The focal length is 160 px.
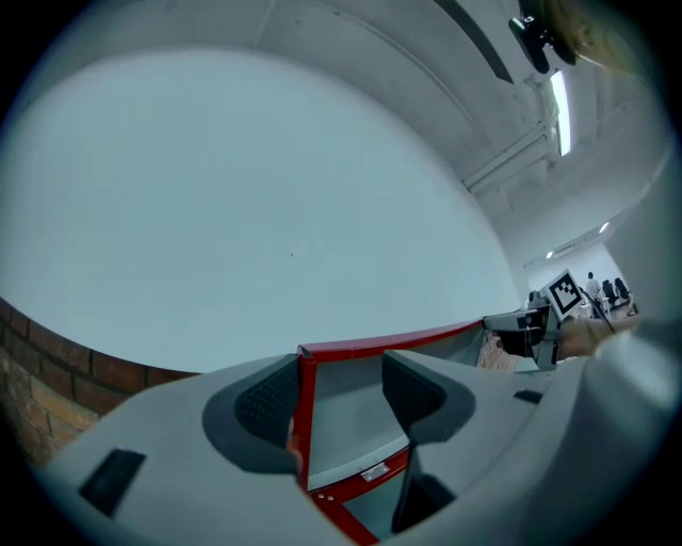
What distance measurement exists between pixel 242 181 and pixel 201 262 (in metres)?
0.098

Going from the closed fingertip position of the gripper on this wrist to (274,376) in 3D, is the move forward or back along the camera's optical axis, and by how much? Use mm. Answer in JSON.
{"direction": "back", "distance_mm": 51}

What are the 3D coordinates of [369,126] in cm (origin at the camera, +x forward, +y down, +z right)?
(42.7, -49.6, 9.4)

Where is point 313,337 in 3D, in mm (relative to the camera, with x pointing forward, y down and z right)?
(132, 55, -24)

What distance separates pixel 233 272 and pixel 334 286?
9.2 centimetres

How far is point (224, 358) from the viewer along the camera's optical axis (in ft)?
0.303

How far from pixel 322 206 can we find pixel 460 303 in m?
0.345

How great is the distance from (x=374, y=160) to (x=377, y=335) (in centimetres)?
36.4

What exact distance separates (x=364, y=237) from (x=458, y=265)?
323 mm

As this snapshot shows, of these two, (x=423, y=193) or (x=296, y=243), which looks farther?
(x=423, y=193)

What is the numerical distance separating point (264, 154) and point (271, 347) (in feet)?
0.739

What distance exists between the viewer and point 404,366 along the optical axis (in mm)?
66

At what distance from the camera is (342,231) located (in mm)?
190

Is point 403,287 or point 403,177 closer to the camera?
point 403,287

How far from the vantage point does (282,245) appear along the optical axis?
146 millimetres

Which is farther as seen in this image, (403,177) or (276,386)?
(403,177)

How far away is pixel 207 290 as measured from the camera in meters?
0.101

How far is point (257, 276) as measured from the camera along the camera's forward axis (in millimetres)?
125

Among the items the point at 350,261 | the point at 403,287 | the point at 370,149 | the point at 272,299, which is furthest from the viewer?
the point at 370,149

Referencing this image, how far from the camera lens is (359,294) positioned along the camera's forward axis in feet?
0.563

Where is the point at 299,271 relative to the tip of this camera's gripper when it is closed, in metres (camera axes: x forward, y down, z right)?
(0.036, -0.055, -0.046)

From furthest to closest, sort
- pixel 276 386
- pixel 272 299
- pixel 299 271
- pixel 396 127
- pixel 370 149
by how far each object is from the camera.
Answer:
pixel 396 127, pixel 370 149, pixel 299 271, pixel 272 299, pixel 276 386

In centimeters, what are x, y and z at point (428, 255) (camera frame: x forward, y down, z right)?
(28.8, -3.5, 16.9)

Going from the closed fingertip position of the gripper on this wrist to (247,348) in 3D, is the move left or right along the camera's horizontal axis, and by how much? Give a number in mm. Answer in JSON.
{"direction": "left", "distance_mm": 78}

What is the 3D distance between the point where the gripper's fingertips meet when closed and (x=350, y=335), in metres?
0.040

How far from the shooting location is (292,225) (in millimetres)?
158

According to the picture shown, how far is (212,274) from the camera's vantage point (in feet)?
0.349
